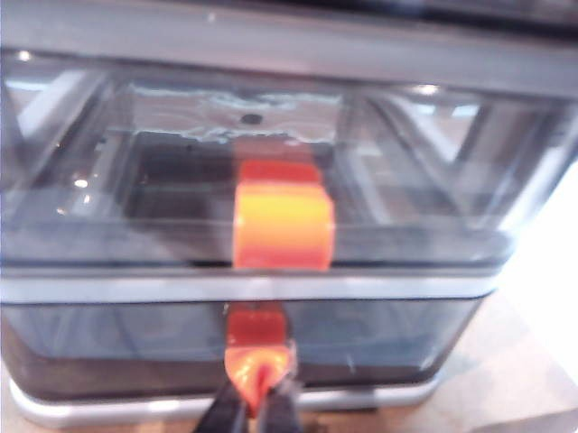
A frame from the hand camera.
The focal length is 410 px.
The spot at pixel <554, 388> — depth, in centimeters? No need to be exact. 26 cm
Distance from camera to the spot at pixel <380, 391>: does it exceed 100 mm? yes
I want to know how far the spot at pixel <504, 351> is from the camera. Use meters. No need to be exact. 0.27 m
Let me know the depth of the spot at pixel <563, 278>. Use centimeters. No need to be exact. 35 cm
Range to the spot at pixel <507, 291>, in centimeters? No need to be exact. 32 cm
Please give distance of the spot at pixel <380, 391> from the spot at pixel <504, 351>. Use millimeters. 114 mm
